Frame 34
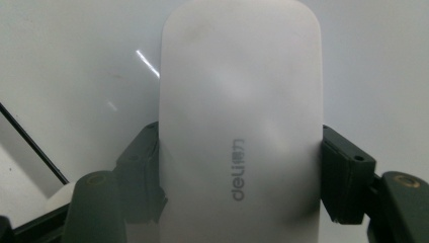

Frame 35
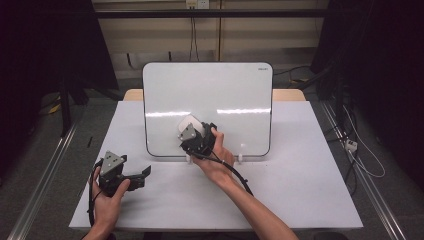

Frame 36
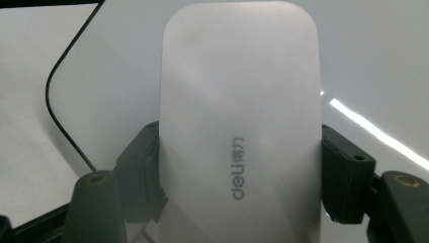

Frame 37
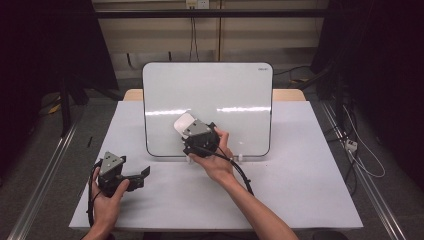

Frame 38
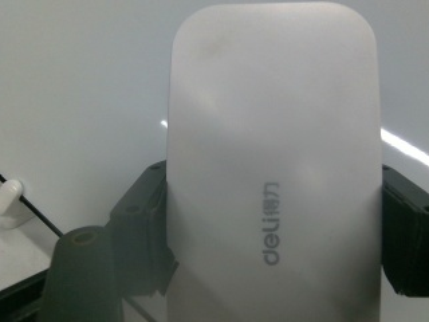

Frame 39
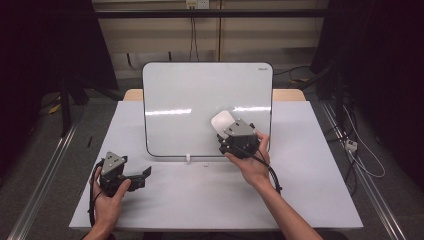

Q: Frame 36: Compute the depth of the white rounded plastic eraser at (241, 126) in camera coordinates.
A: around 0.073 metres
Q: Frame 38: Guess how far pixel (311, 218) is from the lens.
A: around 0.071 metres
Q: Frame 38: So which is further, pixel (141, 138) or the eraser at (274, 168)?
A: pixel (141, 138)
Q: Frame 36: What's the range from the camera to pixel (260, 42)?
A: around 0.077 metres
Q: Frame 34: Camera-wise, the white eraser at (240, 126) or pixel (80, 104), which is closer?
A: the white eraser at (240, 126)
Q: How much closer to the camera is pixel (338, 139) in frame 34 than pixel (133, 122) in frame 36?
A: 0.071 metres
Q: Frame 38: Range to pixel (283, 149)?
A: around 0.073 metres
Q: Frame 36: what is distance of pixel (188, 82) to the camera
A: around 0.076 metres
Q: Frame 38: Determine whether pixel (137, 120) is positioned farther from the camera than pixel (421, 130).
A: yes
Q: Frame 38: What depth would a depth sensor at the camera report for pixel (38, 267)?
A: around 0.184 metres
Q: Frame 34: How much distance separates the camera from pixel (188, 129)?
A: around 0.075 metres
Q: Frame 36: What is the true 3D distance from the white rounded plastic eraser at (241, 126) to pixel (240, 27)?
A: around 0.035 metres
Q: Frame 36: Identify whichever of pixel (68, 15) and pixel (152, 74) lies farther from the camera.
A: pixel (68, 15)
